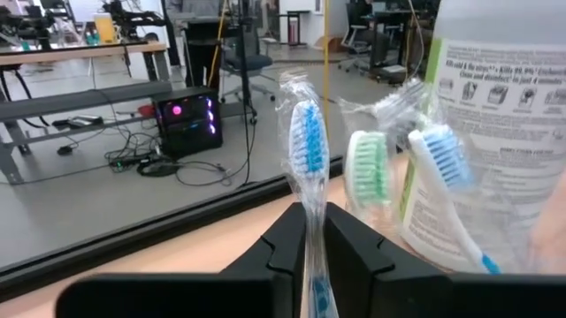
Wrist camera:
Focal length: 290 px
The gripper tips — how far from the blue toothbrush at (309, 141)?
27 mm
